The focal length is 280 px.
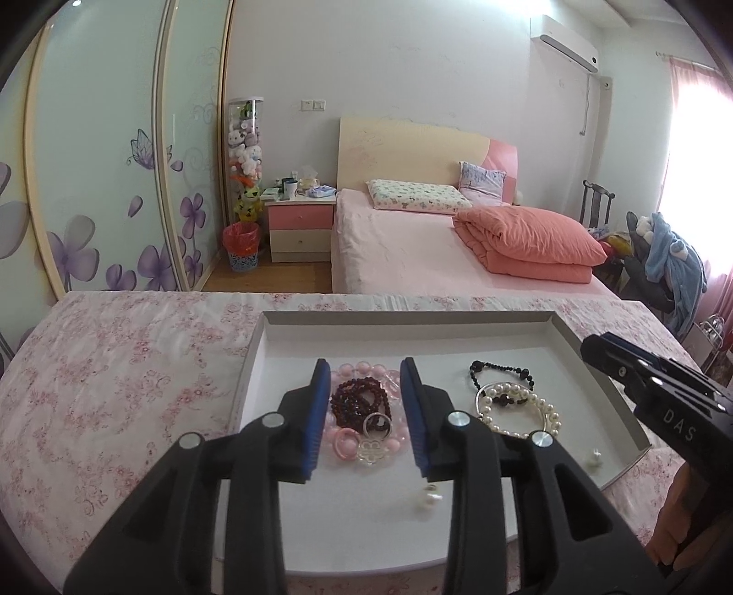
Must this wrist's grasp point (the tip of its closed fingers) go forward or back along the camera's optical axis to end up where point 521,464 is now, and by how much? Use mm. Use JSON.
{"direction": "back", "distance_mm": 70}

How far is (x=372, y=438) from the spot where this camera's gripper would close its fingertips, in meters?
0.076

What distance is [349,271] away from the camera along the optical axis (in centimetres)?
106.6

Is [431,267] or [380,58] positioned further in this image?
[380,58]

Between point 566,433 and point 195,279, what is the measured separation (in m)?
1.827

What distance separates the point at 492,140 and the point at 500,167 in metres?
0.241

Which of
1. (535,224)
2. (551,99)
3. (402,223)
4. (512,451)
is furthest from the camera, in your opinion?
(551,99)

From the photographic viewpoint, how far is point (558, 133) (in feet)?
6.104

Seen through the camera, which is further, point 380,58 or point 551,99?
point 551,99

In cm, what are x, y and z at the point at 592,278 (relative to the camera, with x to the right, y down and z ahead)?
(128.3, -11.5, 120.5)

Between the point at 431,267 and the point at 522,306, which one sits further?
the point at 431,267

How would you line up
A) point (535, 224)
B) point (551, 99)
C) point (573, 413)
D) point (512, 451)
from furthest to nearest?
point (551, 99)
point (535, 224)
point (573, 413)
point (512, 451)

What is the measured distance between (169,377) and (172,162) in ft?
4.690

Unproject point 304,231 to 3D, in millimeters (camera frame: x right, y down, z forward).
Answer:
(-403, -450, 1814)

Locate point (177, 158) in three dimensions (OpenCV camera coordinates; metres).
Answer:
(-1.003, -0.752, 1.122)

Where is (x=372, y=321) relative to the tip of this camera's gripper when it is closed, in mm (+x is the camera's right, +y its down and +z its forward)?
(7, -14, 131)

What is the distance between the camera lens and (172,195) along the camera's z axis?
1.143m

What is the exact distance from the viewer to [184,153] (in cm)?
119.0

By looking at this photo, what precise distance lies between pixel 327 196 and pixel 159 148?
1.129m

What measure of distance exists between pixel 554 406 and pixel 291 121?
215.2 cm

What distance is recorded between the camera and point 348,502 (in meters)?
0.143

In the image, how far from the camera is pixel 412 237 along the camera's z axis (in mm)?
1336

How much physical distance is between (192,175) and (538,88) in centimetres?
283.4

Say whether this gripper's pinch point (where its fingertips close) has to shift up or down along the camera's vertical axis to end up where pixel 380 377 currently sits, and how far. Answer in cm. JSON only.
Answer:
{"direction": "down", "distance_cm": 2.9}

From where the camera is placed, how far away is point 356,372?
0.225 metres

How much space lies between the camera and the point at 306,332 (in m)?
0.254

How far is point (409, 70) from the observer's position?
5.089ft
